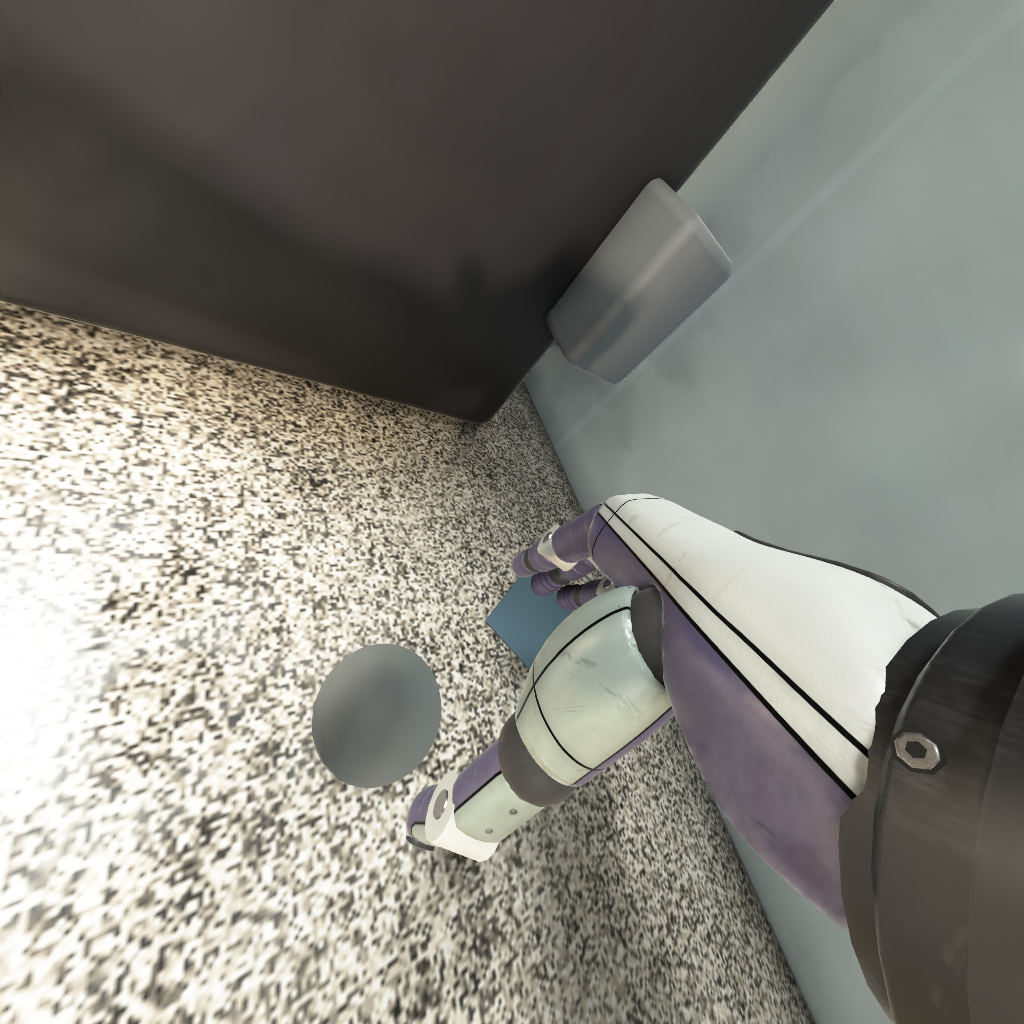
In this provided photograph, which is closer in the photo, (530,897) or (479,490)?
(530,897)

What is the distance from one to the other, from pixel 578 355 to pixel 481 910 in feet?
1.261

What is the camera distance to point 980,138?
0.258m

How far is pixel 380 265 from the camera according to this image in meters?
0.263

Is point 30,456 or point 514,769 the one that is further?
point 30,456

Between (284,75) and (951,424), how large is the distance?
45.3 centimetres

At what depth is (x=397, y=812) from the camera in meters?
0.211

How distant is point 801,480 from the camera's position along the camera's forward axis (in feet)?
1.059

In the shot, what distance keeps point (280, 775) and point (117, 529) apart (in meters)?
0.160

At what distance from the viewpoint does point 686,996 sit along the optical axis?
9.95 inches

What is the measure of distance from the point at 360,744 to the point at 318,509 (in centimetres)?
16.2

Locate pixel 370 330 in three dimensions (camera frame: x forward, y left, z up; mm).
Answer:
(302, 116, 148)

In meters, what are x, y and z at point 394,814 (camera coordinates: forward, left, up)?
(0.210, 0.067, -0.172)

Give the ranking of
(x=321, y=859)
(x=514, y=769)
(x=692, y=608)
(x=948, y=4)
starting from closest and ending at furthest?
(x=692, y=608) → (x=514, y=769) → (x=321, y=859) → (x=948, y=4)

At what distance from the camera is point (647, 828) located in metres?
0.304

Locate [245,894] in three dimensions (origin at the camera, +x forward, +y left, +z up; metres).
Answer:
(0.164, 0.118, -0.169)

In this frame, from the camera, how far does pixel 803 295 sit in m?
0.329

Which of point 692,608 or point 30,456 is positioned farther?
point 30,456

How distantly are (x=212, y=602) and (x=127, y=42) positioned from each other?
25.8 cm

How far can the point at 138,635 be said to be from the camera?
0.611ft

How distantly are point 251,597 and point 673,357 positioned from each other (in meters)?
0.450

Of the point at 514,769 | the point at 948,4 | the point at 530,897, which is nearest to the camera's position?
the point at 514,769

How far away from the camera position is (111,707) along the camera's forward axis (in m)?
0.169
